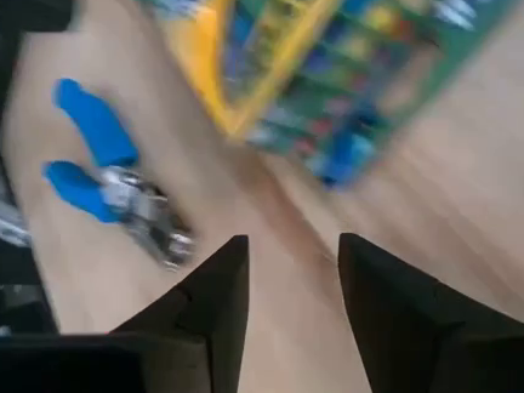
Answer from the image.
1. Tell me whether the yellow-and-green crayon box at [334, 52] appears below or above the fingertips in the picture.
above
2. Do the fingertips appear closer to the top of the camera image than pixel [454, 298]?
yes
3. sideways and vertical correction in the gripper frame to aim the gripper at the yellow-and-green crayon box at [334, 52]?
0.3 inches to the right; 2.0 inches up
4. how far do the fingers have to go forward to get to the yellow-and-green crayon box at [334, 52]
approximately 0.3 inches
